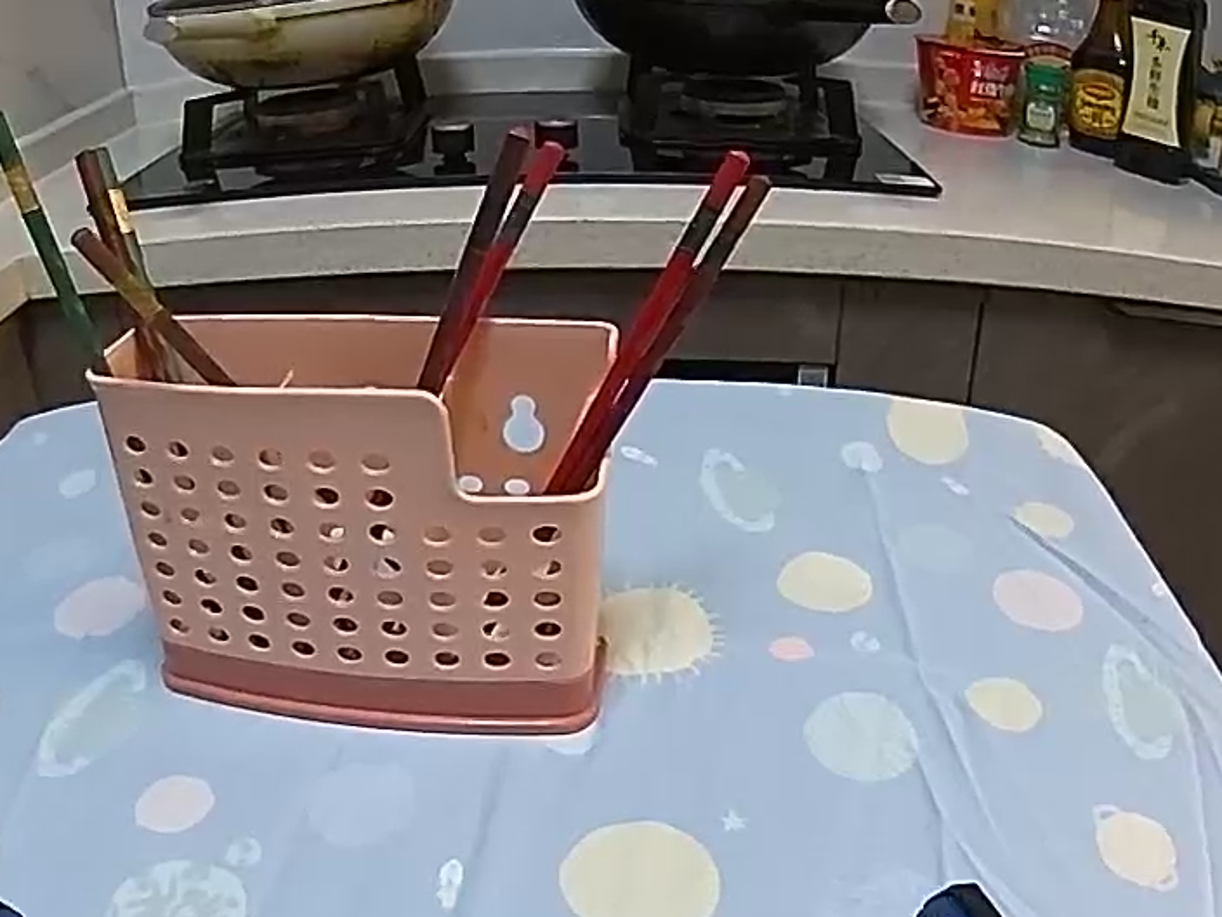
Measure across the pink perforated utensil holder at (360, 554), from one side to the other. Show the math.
Real span ~ 15.9 cm
Opposite edges: (345, 722), (354, 316)
Span in the image = sqrt((354 - 345)**2 + (722 - 316)**2) = 406 px
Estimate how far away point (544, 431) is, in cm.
40.6
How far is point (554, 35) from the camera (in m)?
1.195
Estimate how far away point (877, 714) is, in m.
0.412
